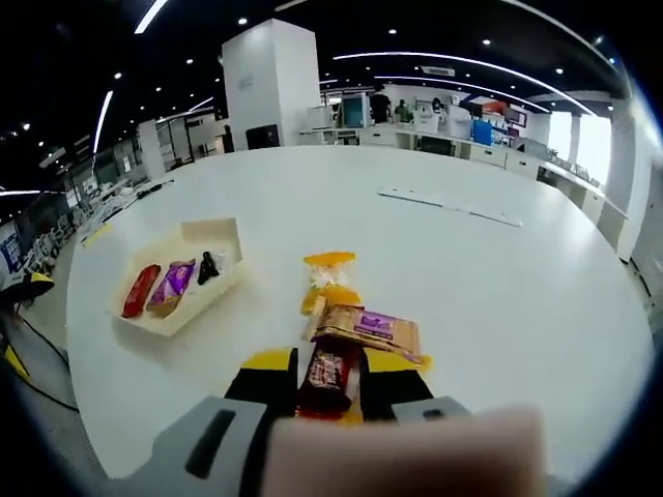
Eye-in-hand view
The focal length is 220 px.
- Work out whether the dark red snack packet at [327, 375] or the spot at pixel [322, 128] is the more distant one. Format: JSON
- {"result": "spot at pixel [322, 128]"}
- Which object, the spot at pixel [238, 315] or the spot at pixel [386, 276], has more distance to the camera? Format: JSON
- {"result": "spot at pixel [386, 276]"}
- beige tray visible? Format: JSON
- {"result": true}
